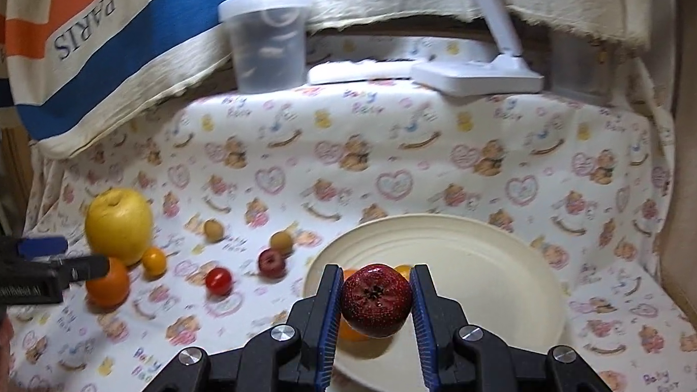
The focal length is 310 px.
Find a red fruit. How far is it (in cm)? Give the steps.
Location: (377, 298)
Opposite edges: (344, 282), (406, 317)
Apparent span = √((406 - 344)² + (317 - 282)²) = 71 px
Physical span ≈ 2.6 cm
Depth = focal length × physical span / apparent span = 310 × 2.6 / 71 = 11.4 cm
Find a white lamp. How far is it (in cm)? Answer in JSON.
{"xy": [507, 73], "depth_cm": 27.1}
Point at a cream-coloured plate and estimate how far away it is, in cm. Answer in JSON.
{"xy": [507, 291], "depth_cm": 23.0}
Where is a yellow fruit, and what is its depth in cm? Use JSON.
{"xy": [120, 218], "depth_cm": 23.6}
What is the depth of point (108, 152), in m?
0.33
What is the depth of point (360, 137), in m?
0.30
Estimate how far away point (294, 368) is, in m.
0.07
